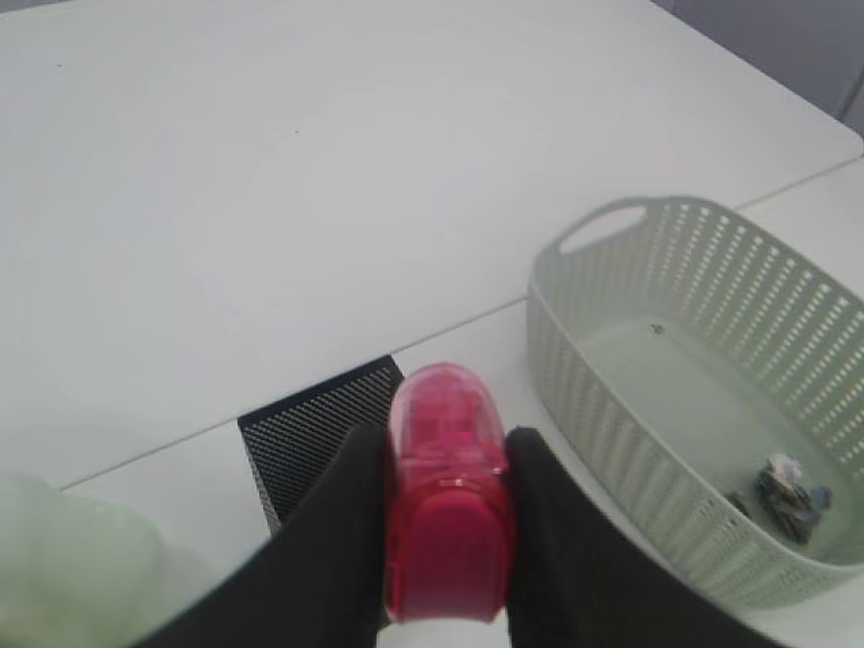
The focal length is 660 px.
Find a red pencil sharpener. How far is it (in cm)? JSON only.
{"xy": [451, 527], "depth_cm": 9.4}
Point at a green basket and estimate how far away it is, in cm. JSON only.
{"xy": [694, 351], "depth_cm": 44.6}
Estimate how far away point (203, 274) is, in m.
0.475
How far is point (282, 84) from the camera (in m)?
0.649
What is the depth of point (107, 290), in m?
0.460
